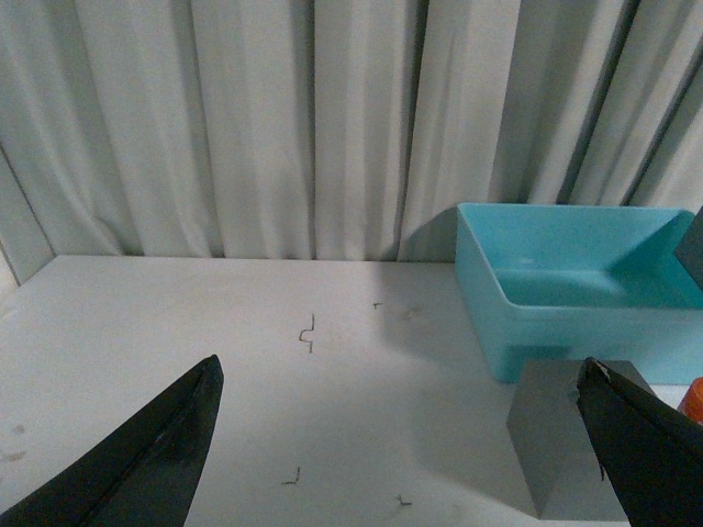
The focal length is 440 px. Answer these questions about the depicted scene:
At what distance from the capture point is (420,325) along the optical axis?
0.532 m

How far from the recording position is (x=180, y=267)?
639 millimetres

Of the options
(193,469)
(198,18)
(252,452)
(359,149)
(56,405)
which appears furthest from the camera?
(359,149)

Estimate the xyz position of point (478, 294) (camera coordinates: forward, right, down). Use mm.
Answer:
(497, 144, 28)

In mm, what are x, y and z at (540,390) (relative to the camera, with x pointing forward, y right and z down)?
(331, 144, 91)

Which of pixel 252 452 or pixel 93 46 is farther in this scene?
pixel 93 46

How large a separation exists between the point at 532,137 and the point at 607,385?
539 millimetres

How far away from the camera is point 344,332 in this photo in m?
0.521

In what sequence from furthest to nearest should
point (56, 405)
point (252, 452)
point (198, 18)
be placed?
point (198, 18)
point (56, 405)
point (252, 452)

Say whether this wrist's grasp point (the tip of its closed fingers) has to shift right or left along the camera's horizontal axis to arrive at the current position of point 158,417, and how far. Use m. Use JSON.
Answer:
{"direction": "left", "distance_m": 0.043}

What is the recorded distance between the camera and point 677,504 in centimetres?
7.4

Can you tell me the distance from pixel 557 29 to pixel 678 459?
1.781ft

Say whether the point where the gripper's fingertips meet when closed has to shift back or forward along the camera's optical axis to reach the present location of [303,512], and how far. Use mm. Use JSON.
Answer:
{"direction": "forward", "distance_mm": 235}

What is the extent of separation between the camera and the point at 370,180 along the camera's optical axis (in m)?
0.579

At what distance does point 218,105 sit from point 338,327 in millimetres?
302

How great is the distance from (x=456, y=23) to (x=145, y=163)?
1.340 feet

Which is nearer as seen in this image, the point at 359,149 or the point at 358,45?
the point at 358,45

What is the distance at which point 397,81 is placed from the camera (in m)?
0.507

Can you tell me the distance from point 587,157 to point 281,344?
45.5 centimetres

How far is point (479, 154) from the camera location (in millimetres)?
555

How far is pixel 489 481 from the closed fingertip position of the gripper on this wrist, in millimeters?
317

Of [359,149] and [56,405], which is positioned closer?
[56,405]

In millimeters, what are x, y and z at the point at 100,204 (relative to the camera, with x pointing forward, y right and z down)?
(619, -356, -93)

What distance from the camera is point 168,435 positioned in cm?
7.6

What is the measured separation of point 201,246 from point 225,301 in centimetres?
12.3

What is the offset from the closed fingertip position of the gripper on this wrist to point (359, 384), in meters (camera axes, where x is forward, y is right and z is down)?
(0.349, 0.000, 0.096)

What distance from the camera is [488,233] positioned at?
23.98 inches
